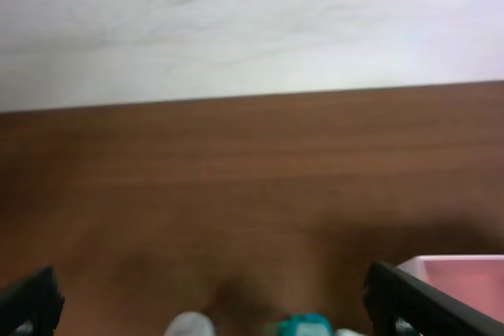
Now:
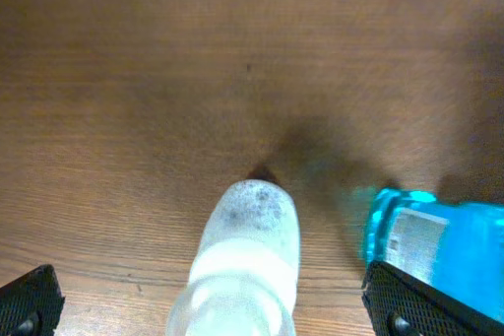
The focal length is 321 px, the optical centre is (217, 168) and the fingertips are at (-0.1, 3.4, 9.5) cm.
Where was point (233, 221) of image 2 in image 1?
[179, 335]
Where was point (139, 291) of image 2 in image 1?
out of view
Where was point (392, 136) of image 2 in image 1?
[284, 287]
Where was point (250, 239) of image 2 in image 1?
out of view
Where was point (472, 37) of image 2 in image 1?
[320, 225]
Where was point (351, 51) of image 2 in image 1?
[254, 236]
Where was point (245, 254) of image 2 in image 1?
out of view
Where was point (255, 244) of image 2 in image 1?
out of view
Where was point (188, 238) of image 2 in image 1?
out of view
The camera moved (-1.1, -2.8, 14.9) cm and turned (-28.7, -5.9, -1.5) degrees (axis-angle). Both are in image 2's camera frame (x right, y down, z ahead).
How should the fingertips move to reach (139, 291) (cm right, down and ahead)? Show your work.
Same point in image 1: out of view, so can't triangulate
Estimated depth ≈ 26.0 cm
Right of the camera = (x - centre x) · depth / focal length = (139 - 217) · 26.0 / 321 = -6.3 cm
Down from the camera = (y - centre y) · depth / focal length = (291 - 168) · 26.0 / 321 = 10.0 cm
From the fingertips = (right, down, depth) - fingertips = (-6.3, 10.0, 26.0) - (-0.1, 3.4, 9.5) = (-6.2, 6.6, 16.5) cm
If I closed now, would that point be between the fingertips? no
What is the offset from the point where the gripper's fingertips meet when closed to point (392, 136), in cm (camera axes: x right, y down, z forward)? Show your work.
Same point in image 1: (284, 287)
Lens distortion: small
Without the rotation = (284, 287) rotated by (28.7, 5.9, 1.5) degrees = (314, 124)
Disparity in x = 314 - 392 = -78 px
Pixels from centre = 314 - 217 = 97 px
Depth = (focal length · move right - pixels from centre · move ahead) / disparity = (321 · (-1.1) - 97 · 14.9) / (-78) = (-353.1 - 1445.3) / (-78) = -1798.4 / (-78) = 23.1 cm
Right of the camera = (x - centre x) · depth / focal length = (392 - 217) · 23.1 / 321 = 12.6 cm
Down from the camera = (y - centre y) · depth / focal length = (136 - 168) · 23.1 / 321 = -2.3 cm
From the fingertips = (right, down, depth) - fingertips = (12.6, -2.3, 23.1) - (-0.1, 3.4, 9.5) = (12.7, -5.7, 13.6) cm
If I closed now, would that point be between the fingertips? no
